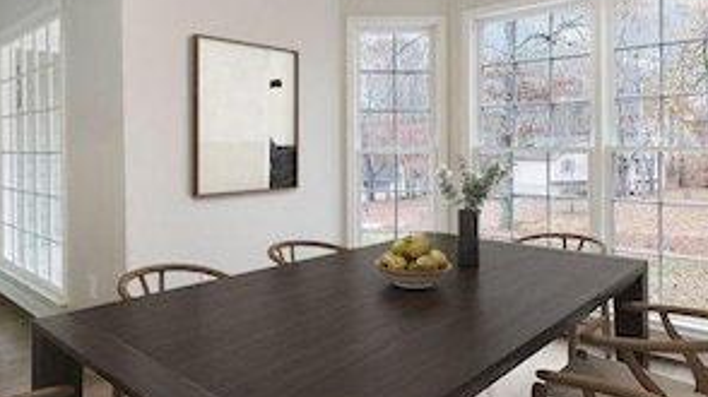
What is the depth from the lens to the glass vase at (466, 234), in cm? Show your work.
Edges: (468, 207), (467, 269)
True size across the line of sight ≈ 25.2 cm
Size in the image = √((468 − 467)² + (269 − 207)²) = 62 px
Focal length ≈ 570 px
Distance = focal length × true size ÷ size in the image = 570 × 25.2 ÷ 62 = 231.7 cm
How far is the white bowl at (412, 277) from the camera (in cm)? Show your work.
Edges: (377, 270), (447, 273)
True size across the line of sight ≈ 23.3 cm
Size in the image = √((447 − 377)² + (273 − 270)²) = 70 px
Distance = focal length × true size ÷ size in the image = 570 × 23.3 ÷ 70 = 189.7 cm
